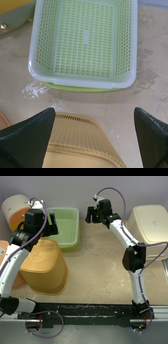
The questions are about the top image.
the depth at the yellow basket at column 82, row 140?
18.8 centimeters.
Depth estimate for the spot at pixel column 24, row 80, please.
46.9 centimeters.
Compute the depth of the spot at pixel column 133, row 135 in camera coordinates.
45.5 centimeters.
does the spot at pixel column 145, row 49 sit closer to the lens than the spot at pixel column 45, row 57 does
No.
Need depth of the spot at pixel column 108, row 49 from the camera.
49.7 centimeters.
